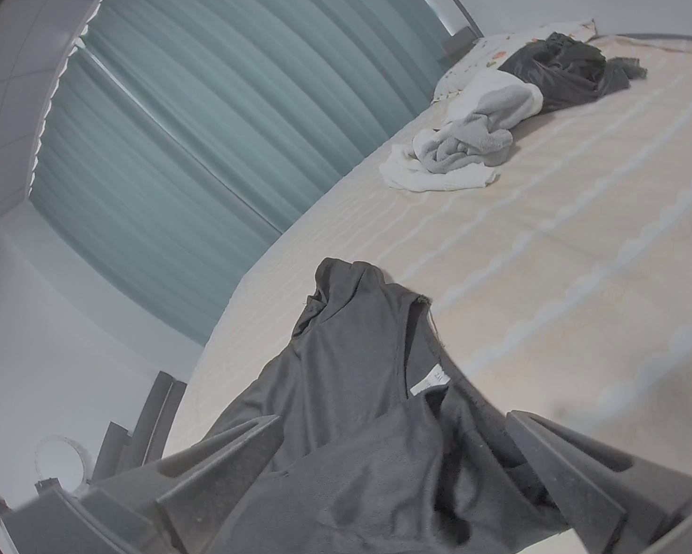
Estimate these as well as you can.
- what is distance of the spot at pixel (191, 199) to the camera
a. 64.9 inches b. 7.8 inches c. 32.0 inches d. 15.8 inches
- a.
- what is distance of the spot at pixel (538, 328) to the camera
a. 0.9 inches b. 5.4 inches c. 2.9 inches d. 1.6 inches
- b.
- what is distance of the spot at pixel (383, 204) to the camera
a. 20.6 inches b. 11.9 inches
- a.
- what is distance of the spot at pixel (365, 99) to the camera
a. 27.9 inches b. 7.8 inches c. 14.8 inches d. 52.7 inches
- d.
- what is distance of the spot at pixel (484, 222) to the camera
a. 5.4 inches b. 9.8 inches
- b.
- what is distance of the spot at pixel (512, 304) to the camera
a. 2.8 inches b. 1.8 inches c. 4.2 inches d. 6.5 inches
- d.
